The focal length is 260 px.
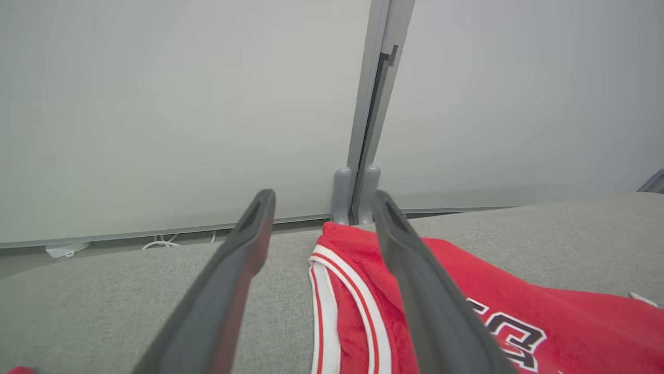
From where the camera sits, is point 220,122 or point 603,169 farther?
point 603,169

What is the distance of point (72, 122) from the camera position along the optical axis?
0.407 m

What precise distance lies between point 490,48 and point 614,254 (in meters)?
0.361

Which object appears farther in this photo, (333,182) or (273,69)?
(333,182)

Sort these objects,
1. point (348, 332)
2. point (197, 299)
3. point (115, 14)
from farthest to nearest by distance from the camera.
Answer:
point (115, 14) → point (348, 332) → point (197, 299)

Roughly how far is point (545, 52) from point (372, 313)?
551 millimetres

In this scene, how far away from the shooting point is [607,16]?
0.414 meters

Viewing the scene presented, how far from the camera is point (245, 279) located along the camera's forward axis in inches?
2.89

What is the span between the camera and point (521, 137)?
58.3 cm

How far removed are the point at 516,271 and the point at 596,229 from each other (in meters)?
0.189

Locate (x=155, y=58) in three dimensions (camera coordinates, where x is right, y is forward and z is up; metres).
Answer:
(-0.264, 0.366, 0.183)

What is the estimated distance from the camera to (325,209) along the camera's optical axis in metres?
0.653

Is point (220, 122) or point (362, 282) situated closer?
point (362, 282)

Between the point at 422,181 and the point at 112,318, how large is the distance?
0.612 meters

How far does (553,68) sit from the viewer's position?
47.2cm

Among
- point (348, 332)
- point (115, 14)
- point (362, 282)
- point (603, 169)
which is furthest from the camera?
point (603, 169)

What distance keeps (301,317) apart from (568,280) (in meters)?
0.298

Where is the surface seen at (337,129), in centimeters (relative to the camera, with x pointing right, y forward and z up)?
(1.1, 49.9, 10.3)

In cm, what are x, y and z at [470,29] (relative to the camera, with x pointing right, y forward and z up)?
(22.7, 40.6, 25.0)

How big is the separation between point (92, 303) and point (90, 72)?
0.337 metres

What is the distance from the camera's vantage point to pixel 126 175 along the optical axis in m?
0.495

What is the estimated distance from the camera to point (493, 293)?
222 millimetres

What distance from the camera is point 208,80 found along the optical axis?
1.312 ft
